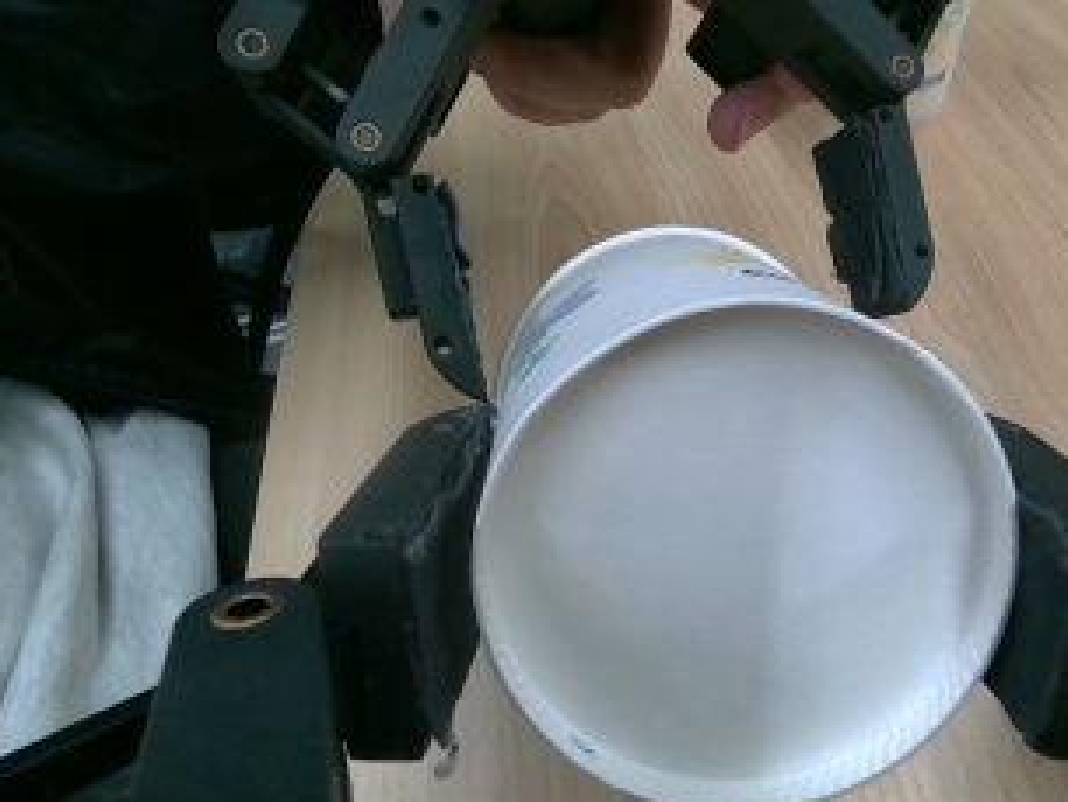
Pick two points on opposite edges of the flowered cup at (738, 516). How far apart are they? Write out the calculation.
Physical size ≈ 5.2 cm
Edges: (587, 767), (861, 315)
Size in pixels = √((861 − 587)² + (767 − 315)²) = 529 px
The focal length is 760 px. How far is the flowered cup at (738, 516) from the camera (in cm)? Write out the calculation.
Distance = focal length × physical size ÷ size in pixels = 760 × 5.2 ÷ 529 = 7.5 cm
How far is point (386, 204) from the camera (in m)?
0.145
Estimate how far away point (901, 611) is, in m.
0.079
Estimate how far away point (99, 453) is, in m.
0.305
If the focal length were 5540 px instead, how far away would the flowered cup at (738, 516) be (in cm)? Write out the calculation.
Distance = focal length × physical size ÷ size in pixels = 5540 × 5.2 ÷ 529 = 54.5 cm
